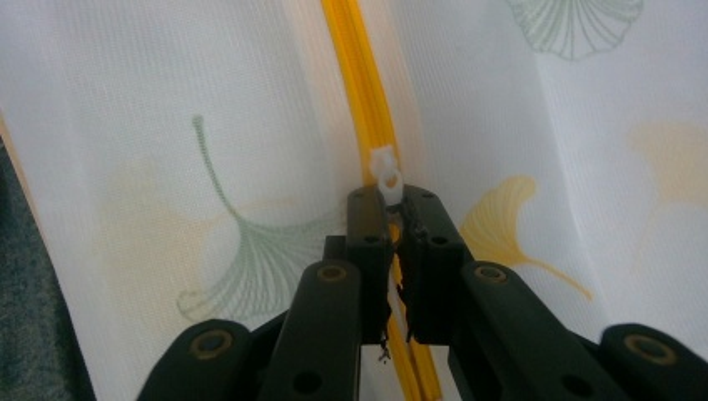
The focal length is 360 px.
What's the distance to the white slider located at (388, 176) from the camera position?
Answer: I'd estimate 11.2 cm.
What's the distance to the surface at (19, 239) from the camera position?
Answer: I'd estimate 18.0 cm.
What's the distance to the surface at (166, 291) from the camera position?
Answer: I'd estimate 12.1 cm.
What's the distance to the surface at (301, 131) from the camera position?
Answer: I'd estimate 12.9 cm.
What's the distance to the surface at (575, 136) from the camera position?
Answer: I'd estimate 14.2 cm.
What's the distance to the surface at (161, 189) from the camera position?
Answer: I'd estimate 12.2 cm.
